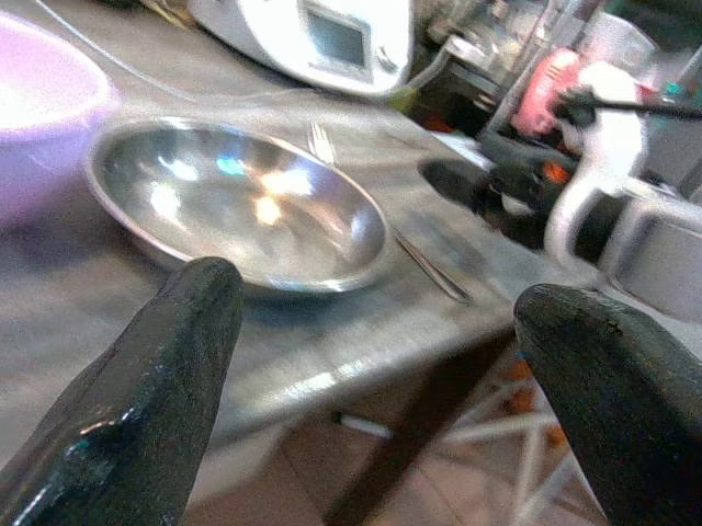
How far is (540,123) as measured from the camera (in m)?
0.789

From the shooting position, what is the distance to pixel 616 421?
0.070 metres

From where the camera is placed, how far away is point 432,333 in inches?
10.37

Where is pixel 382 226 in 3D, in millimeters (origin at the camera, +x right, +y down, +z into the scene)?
(17, -23, 276)

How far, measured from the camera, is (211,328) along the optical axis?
0.081m

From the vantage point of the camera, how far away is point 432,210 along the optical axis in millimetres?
423

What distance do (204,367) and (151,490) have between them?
21 millimetres

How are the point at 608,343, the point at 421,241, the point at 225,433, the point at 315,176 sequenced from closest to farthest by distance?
the point at 608,343
the point at 225,433
the point at 315,176
the point at 421,241

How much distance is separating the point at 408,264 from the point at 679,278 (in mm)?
157

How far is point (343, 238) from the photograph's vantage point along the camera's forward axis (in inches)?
11.16

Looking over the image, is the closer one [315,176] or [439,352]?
[439,352]

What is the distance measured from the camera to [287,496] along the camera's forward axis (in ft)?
2.904

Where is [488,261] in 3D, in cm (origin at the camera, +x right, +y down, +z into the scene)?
(11.4, -0.2, 37.9)

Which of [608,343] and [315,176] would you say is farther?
[315,176]

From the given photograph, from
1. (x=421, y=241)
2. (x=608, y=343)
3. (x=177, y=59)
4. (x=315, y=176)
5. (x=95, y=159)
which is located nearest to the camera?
(x=608, y=343)

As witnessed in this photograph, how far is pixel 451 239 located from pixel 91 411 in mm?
352

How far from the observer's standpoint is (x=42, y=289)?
0.177 metres

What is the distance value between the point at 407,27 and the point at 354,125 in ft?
0.773

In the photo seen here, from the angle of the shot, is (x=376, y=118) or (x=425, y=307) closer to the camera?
(x=425, y=307)

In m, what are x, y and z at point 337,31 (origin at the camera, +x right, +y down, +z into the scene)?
(-0.023, -0.316, 0.604)

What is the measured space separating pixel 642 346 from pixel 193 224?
222 mm

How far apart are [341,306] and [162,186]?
118 millimetres

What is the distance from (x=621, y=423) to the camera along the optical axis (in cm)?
6.9
